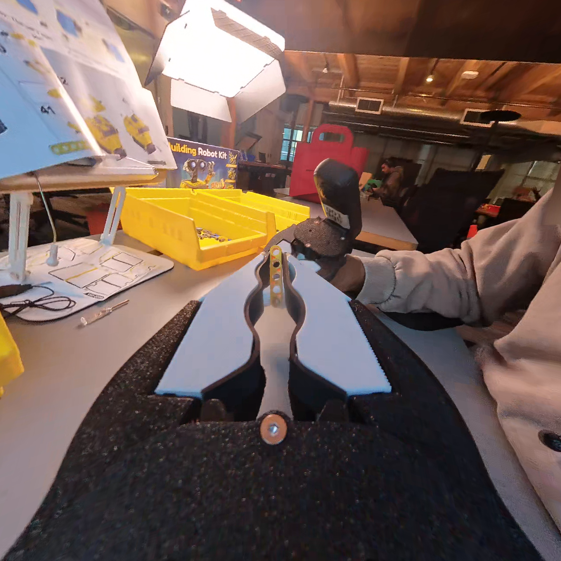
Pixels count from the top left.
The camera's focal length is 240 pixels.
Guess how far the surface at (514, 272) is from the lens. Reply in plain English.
Looking through the camera, the surface at (514, 272) is about 0.338m away.
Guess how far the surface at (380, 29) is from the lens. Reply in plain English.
Looking through the camera, the surface at (380, 29) is about 3.075m away.
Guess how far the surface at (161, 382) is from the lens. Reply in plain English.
Looking through the camera, the surface at (161, 382) is about 0.066m away.
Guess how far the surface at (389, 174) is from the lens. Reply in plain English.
Looking through the camera, the surface at (389, 174) is about 4.561m away.
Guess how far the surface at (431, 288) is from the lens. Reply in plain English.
Looking through the camera, the surface at (431, 288) is about 0.381m away.
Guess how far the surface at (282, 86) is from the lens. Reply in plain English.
Looking through the camera, the surface at (282, 86) is about 0.571m away.
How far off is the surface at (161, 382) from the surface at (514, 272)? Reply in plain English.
The distance of the surface at (514, 272) from the surface at (161, 382) is about 0.461m.
